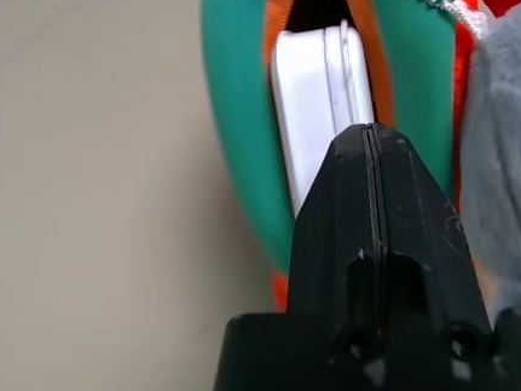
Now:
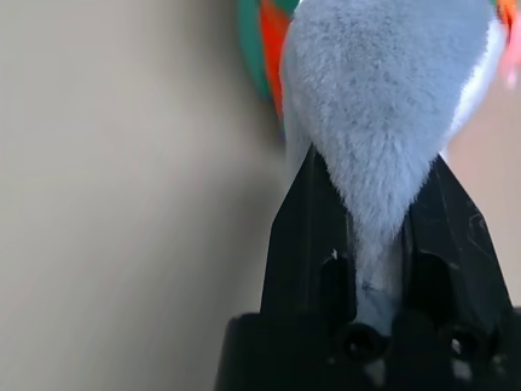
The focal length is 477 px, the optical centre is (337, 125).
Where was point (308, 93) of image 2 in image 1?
moved
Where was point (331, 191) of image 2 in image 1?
on the gripper
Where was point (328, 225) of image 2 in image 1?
on the gripper
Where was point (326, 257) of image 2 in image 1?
on the gripper
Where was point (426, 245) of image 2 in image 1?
on the gripper
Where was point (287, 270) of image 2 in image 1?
on the gripper
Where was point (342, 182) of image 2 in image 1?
moved
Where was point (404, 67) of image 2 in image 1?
moved
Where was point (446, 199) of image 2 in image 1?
on the gripper
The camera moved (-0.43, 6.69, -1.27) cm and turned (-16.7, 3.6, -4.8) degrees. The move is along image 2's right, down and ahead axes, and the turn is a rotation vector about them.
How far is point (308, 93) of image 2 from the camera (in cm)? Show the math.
Match in image 1: it moved, so can't triangulate
Estimated depth ≈ 11.1 cm
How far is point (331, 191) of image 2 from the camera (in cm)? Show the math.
Match in image 1: it moves with the camera, so can't triangulate
Estimated depth ≈ 9.9 cm
